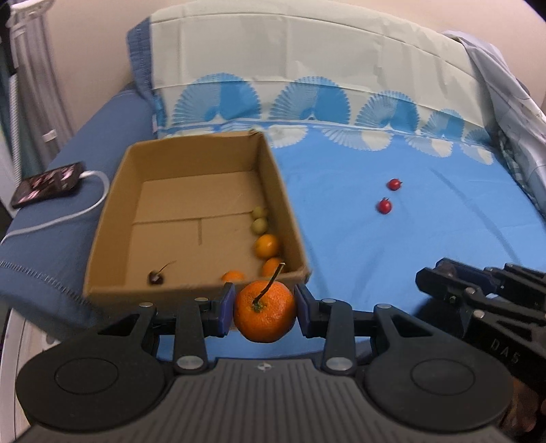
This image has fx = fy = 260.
* **viewer distance to the surface at (170, 216):** 47.1 centimetres
* **the surface at (130, 298)–the cardboard box seen at (113, 218) distance:** 16.4 centimetres
* **the surface at (282, 321)-to-surface at (282, 198) depth gap:** 26.5 centimetres
* **the surface at (354, 50) depth value:** 62.5 centimetres
* **line length the surface at (276, 183) to the surface at (354, 50):** 59.2 centimetres
* **line length the surface at (282, 321) to the surface at (156, 150):** 48.3 centimetres
* **the surface at (282, 198) / the surface at (170, 216) distance:** 23.0 centimetres
